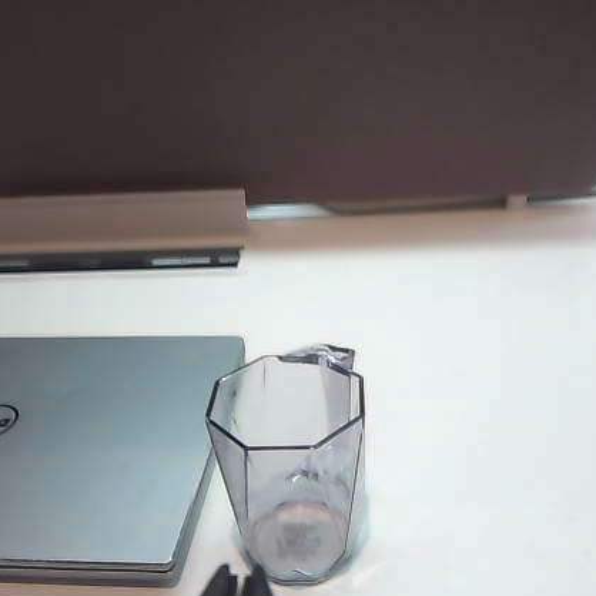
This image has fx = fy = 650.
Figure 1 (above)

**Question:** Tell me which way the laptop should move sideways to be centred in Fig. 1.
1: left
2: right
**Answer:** 2: right

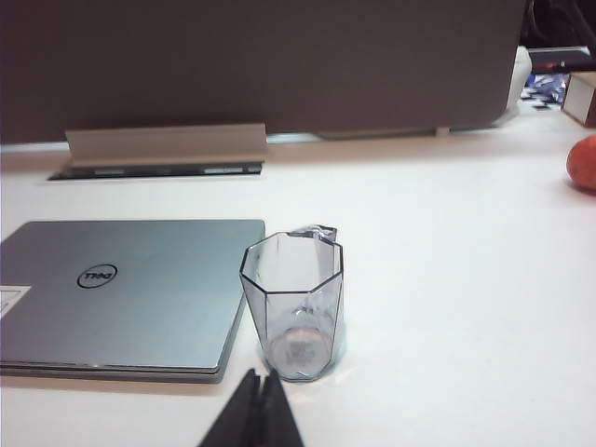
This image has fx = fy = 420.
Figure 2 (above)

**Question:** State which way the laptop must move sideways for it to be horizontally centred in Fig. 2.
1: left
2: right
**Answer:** 2: right

